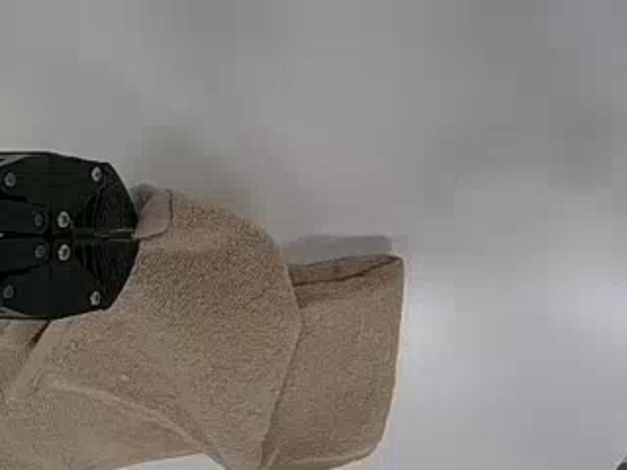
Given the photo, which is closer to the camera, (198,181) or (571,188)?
(198,181)

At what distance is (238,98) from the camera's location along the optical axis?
233mm

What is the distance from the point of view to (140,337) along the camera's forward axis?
0.272m

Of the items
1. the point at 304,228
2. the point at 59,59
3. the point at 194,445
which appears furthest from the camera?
the point at 194,445

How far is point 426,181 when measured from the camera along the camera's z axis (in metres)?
0.293

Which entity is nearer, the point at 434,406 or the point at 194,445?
the point at 194,445

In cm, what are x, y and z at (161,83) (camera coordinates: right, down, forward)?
(-8.0, -8.0, 21.7)

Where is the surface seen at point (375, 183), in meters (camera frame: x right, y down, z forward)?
(0.040, -0.034, 0.282)

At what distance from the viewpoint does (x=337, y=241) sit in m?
0.294

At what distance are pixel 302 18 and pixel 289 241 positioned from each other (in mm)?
133

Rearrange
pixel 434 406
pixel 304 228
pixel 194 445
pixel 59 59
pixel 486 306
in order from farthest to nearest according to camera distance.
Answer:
1. pixel 434 406
2. pixel 486 306
3. pixel 194 445
4. pixel 304 228
5. pixel 59 59

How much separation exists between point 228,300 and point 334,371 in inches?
4.40

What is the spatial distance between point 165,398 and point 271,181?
0.176 metres

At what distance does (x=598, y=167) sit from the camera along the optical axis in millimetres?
334

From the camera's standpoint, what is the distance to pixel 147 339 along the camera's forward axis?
0.894 ft

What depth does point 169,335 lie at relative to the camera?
0.272 metres

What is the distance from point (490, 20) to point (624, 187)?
0.190 m

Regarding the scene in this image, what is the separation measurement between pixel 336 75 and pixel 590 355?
1.294ft

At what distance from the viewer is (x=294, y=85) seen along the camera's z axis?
23.8cm

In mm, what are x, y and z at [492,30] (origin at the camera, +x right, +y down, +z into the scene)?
(106, -122, 259)

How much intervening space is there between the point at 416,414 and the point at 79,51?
395mm

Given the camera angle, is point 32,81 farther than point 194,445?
No

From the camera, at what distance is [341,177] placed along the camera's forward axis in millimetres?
274
